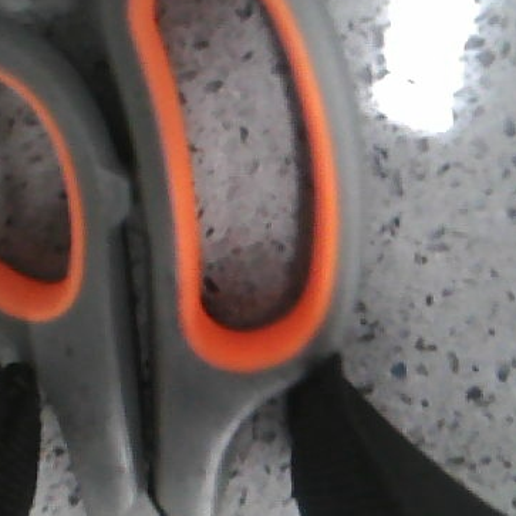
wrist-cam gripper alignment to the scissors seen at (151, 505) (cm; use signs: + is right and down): (-0.3, +1.6)
